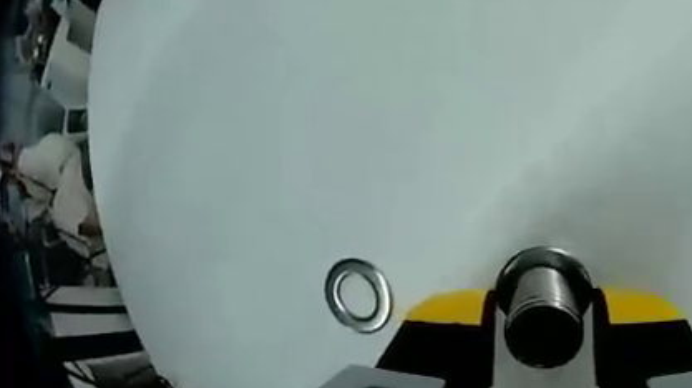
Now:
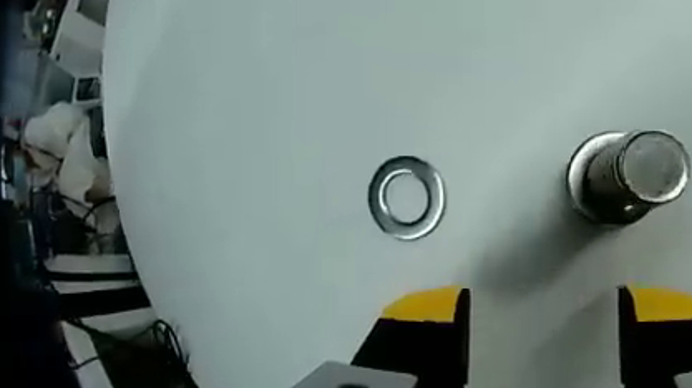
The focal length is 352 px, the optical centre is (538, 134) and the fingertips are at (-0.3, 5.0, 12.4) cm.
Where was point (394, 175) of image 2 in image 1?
[344, 275]
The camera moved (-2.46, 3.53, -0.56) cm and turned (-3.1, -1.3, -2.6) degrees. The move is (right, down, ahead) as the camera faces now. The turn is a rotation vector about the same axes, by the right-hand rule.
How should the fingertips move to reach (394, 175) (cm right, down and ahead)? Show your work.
In image 1: (344, 275)
Lens distortion: too large to triangulate
Depth ≈ 14.8 cm
Right of the camera ≈ -6.4 cm
Down from the camera ≈ 1.8 cm
Offset = (right, down, depth) − fingertips = (-6.4, 1.8, 14.8) − (-0.3, 5.0, 12.4) = (-6.1, -3.2, 2.4) cm
If I closed now, would that point be between the fingertips? no
